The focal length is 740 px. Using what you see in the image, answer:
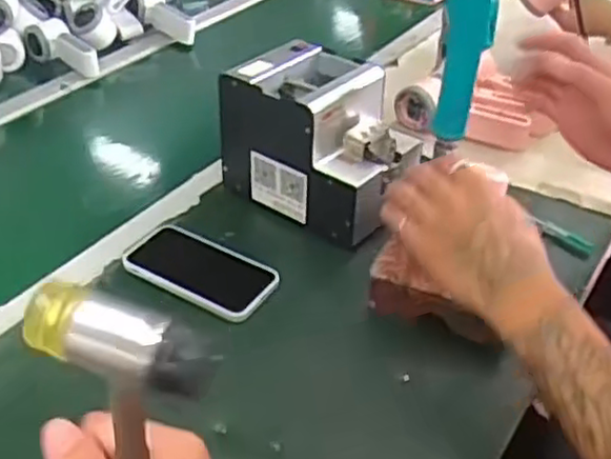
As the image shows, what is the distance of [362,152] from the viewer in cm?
74.0

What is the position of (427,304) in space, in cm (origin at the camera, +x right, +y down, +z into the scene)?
(10.8, 6.7, 65.6)

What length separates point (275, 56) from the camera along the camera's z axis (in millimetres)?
787

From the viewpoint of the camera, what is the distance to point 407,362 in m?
0.679

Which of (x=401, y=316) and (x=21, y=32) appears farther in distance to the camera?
(x=21, y=32)

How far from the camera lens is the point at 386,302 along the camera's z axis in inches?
26.97

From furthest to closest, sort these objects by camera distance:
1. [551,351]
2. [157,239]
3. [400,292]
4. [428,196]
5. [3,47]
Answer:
1. [3,47]
2. [157,239]
3. [400,292]
4. [428,196]
5. [551,351]

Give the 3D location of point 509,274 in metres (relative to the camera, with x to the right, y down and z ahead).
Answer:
(0.149, 0.033, 0.541)

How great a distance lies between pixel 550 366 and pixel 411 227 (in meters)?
0.149

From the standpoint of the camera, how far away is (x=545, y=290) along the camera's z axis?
1.747 ft

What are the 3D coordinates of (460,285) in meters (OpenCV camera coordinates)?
(0.118, 0.043, 0.564)

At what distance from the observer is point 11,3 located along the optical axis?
43.73 inches

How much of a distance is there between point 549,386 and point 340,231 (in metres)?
0.297

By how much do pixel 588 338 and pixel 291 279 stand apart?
327 millimetres

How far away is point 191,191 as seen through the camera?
815mm

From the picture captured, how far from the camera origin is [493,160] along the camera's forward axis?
897 millimetres

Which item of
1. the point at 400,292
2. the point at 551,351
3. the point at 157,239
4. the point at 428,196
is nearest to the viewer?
the point at 551,351

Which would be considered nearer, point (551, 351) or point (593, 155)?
point (551, 351)

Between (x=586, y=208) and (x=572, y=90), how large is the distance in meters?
0.174

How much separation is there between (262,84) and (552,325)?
0.390 meters

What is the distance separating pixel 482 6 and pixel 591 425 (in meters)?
0.389

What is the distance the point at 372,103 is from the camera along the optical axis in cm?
78.5
